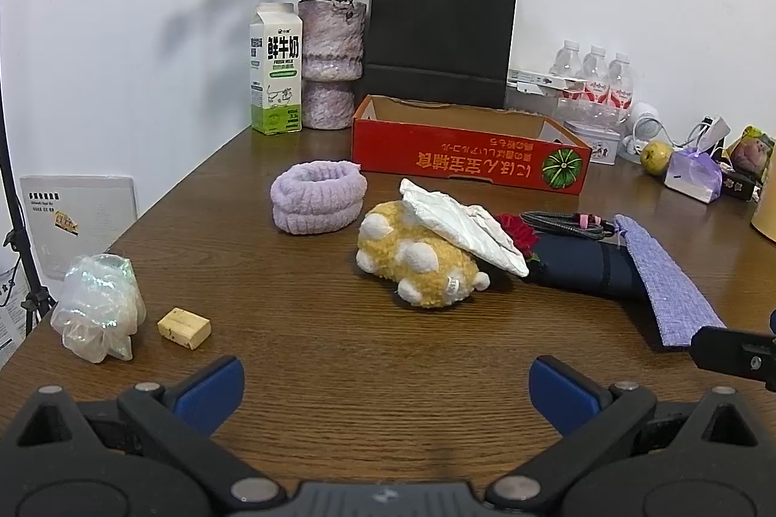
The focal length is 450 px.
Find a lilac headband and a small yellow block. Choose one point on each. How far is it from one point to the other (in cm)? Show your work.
Lilac headband: at (319, 205), depth ≈ 39.0 cm
Small yellow block: at (184, 327), depth ≈ 26.2 cm
Gap across the image ≈ 11.3 cm
Depth gap = 39.0 - 26.2 = 12.8 cm
Total distance = sqrt(gap across the image^2 + depth gap^2) = sqrt(11.3^2 + 12.8^2) = 17.1 cm
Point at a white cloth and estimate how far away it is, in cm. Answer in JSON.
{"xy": [462, 227], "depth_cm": 31.4}
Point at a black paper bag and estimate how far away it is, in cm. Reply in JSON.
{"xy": [441, 30], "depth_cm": 71.2}
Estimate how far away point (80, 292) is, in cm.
22.0
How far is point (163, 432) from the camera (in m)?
0.072
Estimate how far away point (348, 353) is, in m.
0.278
